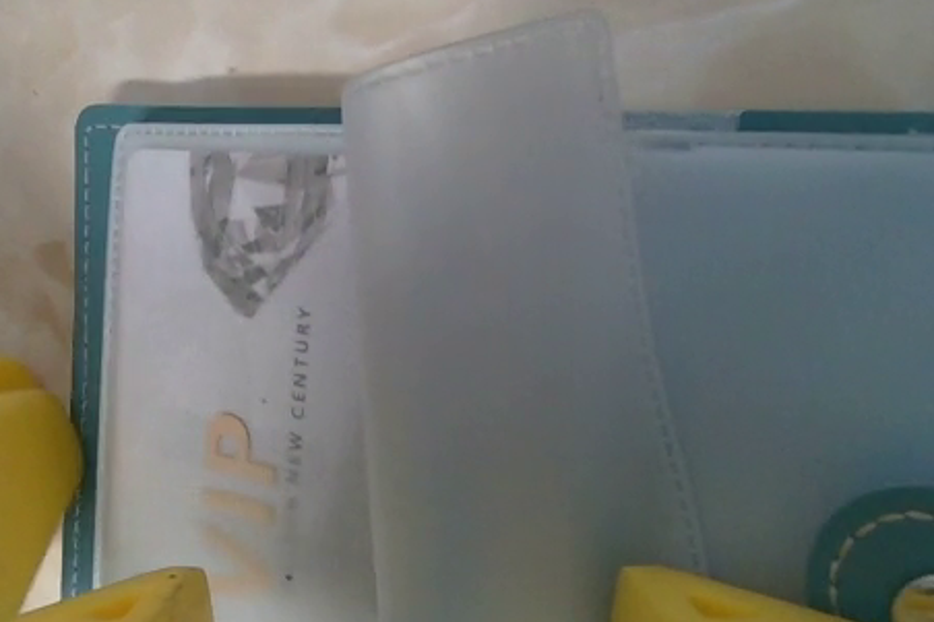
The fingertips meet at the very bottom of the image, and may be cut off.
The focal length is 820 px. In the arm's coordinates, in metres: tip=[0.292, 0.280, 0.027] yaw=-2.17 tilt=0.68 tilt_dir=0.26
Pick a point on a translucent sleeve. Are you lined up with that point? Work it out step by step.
Translucent sleeve: pixel (503, 418)
Going straight down, the gripper lands at: (433, 594)
Gap right in the picture ≈ 0.009 m
Gap up in the picture ≈ 0.023 m
Picture right, in the arm's axes = (cos(yaw), sin(yaw)) = (cos(-2.17), sin(-2.17)) = (-0.564, -0.826)
Picture up, in the arm's axes = (-sin(yaw), cos(yaw)) = (0.826, -0.564)
Move = gap right × picture right + gap up × picture up = 0.009 × (-0.564, -0.826) + 0.023 × (0.826, -0.564) = (0.014, -0.020) m
Goal = tip + move = (0.292, 0.280) + (0.014, -0.020) = (0.306, 0.260) m
Distance to move = √(0.014² + (-0.020)²) = 0.024 m
Lined up (within 0.02 m)? 0.024 ≥ 0.02, so no
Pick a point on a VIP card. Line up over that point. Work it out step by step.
VIP card: pixel (213, 418)
Going straight down, the gripper lands at: (433, 594)
Gap right in the picture ≈ -0.035 m
Gap up in the picture ≈ 0.019 m
Picture right, in the arm's axes = (cos(yaw), sin(yaw)) = (cos(-2.17), sin(-2.17)) = (-0.564, -0.826)
Picture up, in the arm's axes = (-sin(yaw), cos(yaw)) = (0.826, -0.564)
Move = gap right × picture right + gap up × picture up = -0.035 × (-0.564, -0.826) + 0.019 × (0.826, -0.564) = (0.035, 0.018) m
Goal = tip + move = (0.292, 0.280) + (0.035, 0.018) = (0.327, 0.298) m
Distance to move = √(0.035² + 0.018²) = 0.039 m
Lined up before the move (within 0.02 m)? 0.039 ≥ 0.02, so no
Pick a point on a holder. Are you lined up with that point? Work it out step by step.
Holder: pixel (866, 292)
Going straight down, the gripper lands at: (433, 594)
Gap right in the picture ≈ 0.045 m
Gap up in the picture ≈ 0.037 m
Picture right, in the arm's axes = (cos(yaw), sin(yaw)) = (cos(-2.17), sin(-2.17)) = (-0.564, -0.826)
Picture up, in the arm's axes = (-sin(yaw), cos(yaw)) = (0.826, -0.564)
Move = gap right × picture right + gap up × picture up = 0.045 × (-0.564, -0.826) + 0.037 × (0.826, -0.564) = (0.005, -0.058) m
Goal = tip + move = (0.292, 0.280) + (0.005, -0.058) = (0.297, 0.222) m
Distance to move = √(0.005² + (-0.058)²) = 0.058 m
Lined up (within 0.02 m)? 0.058 ≥ 0.02, so no
